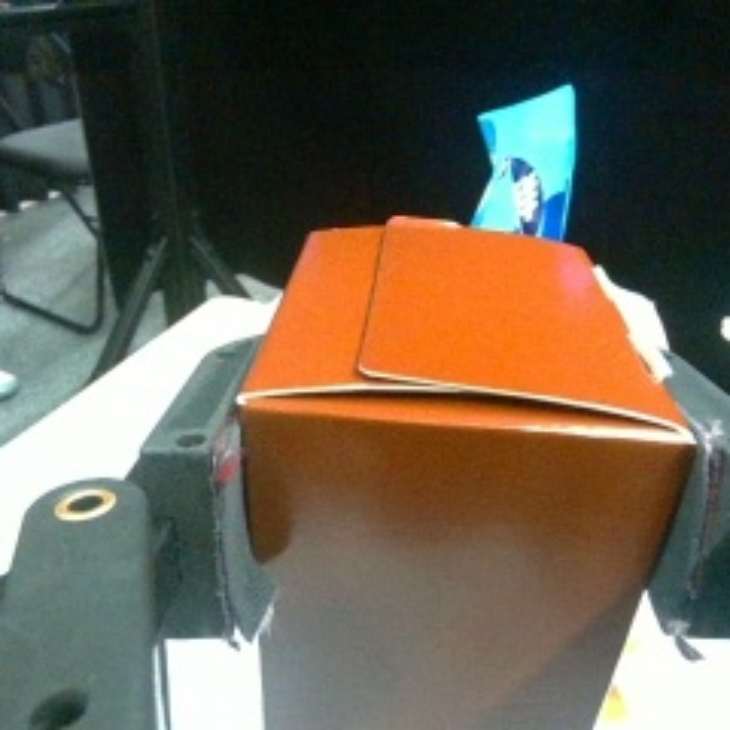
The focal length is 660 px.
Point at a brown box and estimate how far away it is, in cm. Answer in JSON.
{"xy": [469, 439], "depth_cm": 7.7}
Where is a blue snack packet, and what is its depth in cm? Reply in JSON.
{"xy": [527, 129], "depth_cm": 32.7}
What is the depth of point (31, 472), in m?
0.471
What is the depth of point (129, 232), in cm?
153.9
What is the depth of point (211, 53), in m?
1.405
